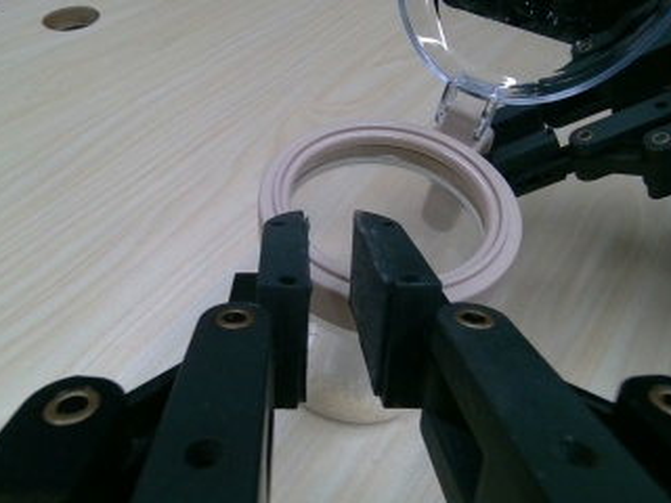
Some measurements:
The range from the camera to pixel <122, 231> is 24.1 centimeters.
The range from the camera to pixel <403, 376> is 8.2 centimeters.
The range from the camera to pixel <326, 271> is 10.8 centimeters.
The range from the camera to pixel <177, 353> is 20.0 centimeters.
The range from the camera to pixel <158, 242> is 23.8 centimeters.
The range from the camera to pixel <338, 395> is 17.2 centimeters.
